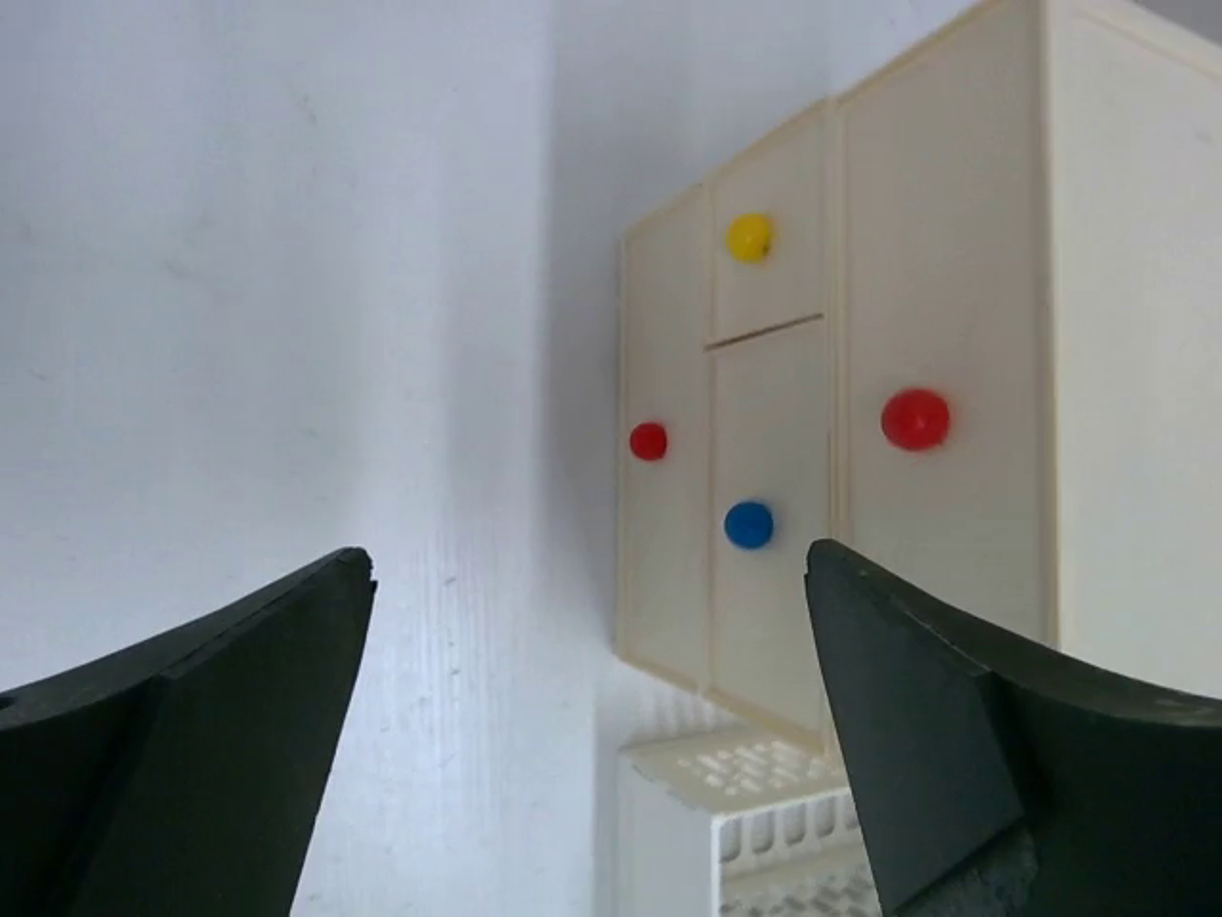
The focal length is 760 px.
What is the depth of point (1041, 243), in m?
0.189
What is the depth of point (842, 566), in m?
0.128
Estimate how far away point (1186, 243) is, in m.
0.215
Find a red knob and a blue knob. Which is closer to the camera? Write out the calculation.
Red knob: pixel (919, 411), depth ~ 21.5 cm
Blue knob: pixel (749, 520), depth ~ 28.5 cm
Comparison: 21.5 < 28.5
Closer to the camera: red knob
